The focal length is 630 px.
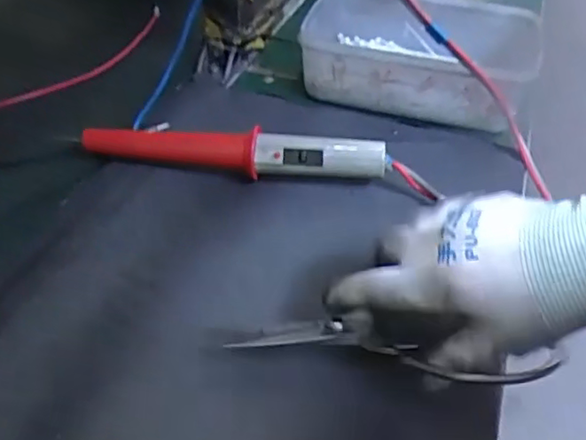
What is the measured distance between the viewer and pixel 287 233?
1.610ft

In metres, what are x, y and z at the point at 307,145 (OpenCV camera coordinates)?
(0.012, -0.061, 0.513)

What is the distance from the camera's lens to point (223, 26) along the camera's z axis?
67.6 centimetres

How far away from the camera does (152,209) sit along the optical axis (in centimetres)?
49.3

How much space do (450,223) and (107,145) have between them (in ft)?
1.07

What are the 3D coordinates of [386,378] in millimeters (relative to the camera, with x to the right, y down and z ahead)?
(54, 92, 365)

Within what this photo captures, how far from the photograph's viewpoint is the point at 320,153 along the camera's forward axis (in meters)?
0.51

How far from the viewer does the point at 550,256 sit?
0.29 m

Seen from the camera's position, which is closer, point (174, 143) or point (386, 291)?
point (386, 291)

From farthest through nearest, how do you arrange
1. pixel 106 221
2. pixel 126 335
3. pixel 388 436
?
pixel 106 221 > pixel 126 335 > pixel 388 436

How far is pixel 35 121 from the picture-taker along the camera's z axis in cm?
58.4

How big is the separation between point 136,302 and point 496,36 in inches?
19.38

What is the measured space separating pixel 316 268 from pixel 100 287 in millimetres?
154

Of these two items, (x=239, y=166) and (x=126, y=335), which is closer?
(x=126, y=335)

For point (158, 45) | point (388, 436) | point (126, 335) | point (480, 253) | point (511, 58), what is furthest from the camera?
point (158, 45)

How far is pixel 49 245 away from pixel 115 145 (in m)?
0.11

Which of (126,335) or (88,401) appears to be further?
(126,335)

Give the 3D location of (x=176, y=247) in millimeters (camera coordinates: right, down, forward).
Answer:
(-86, 21, 464)

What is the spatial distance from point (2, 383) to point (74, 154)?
0.754 ft

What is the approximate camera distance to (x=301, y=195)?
53.2 cm

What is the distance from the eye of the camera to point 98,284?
0.45m

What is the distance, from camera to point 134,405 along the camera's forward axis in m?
0.37

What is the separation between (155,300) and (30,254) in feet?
0.34
